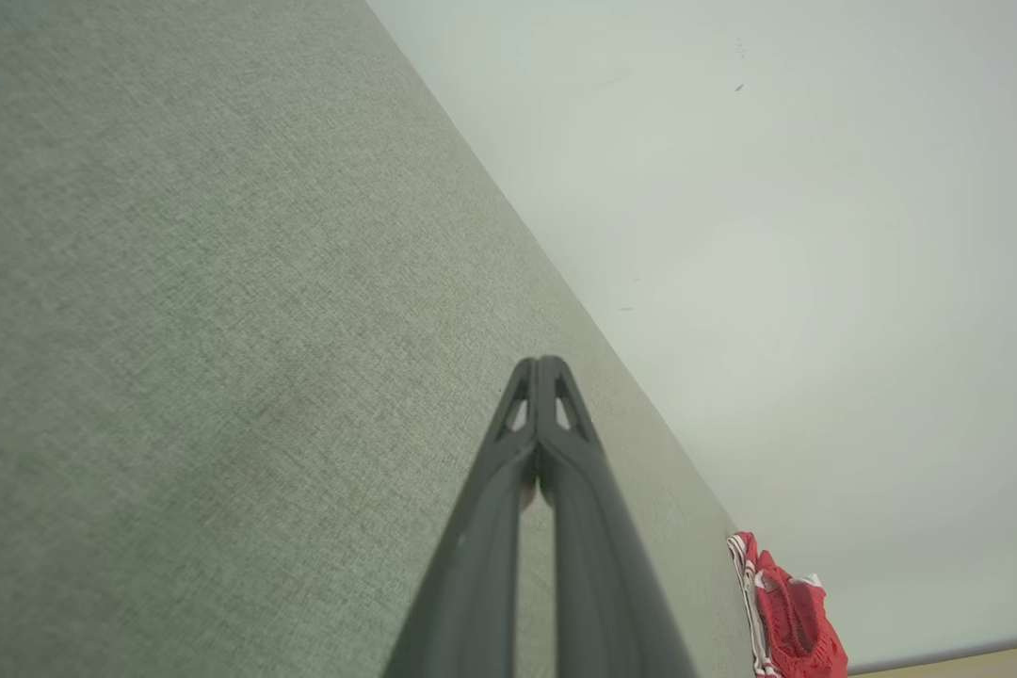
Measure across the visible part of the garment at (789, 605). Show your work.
Real size ≈ 8.9 cm
Opposite edges: (747, 614), (824, 598)
Size in the image = √((824 − 747)² + (614 − 598)²) = 79 px
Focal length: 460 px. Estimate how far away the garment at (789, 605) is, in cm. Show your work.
Depth = focal length × real size ÷ size in the image = 460 × 8.9 ÷ 79 = 51.8 cm
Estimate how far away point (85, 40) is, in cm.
16.5
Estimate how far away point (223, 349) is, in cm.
16.3
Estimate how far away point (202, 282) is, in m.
0.165
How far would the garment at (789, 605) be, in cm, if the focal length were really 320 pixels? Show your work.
Depth = focal length × real size ÷ size in the image = 320 × 8.9 ÷ 79 = 36.1 cm
